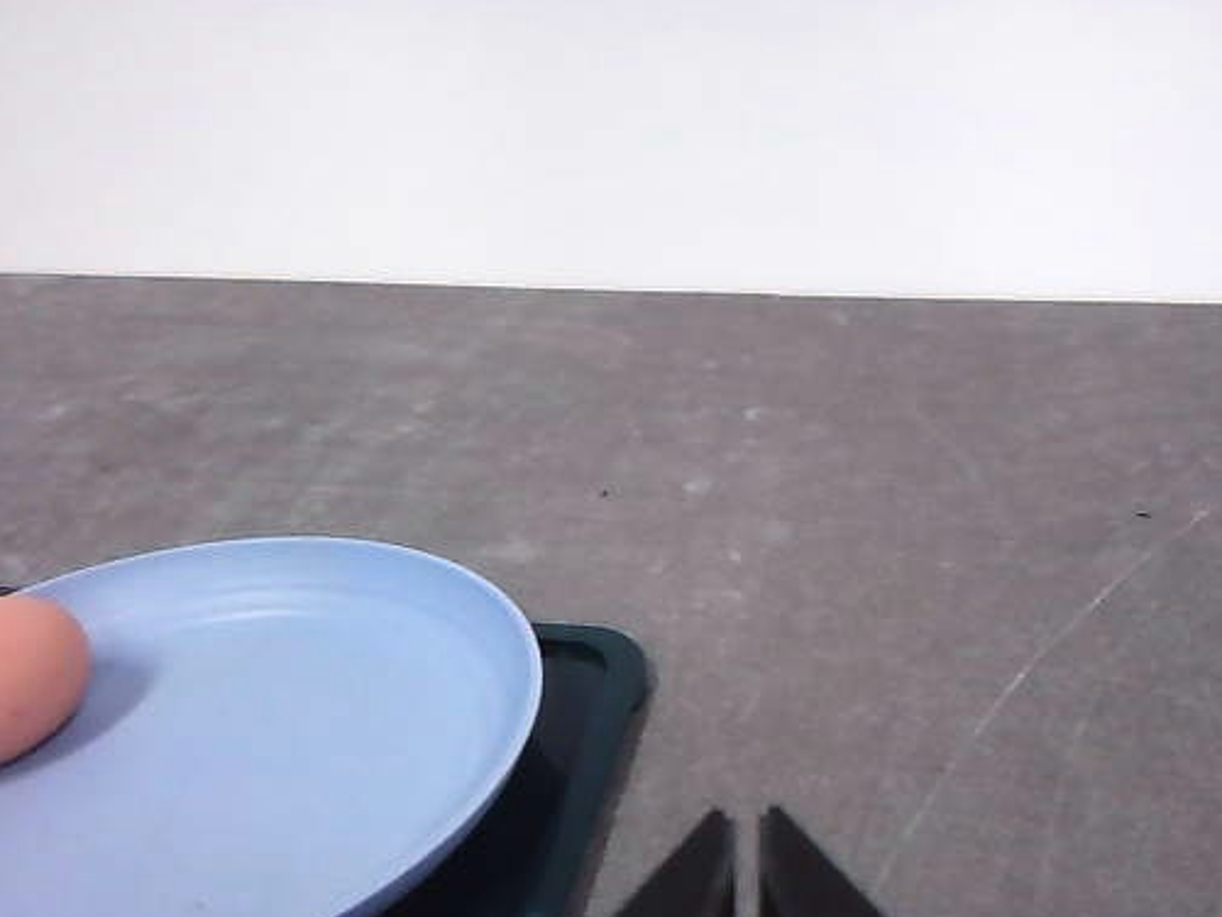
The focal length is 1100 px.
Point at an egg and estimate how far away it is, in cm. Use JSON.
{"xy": [6, 683], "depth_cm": 30.3}
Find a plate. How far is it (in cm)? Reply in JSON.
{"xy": [306, 800], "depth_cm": 30.4}
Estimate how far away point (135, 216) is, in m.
0.74
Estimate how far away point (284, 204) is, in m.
0.72
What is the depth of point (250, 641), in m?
0.36
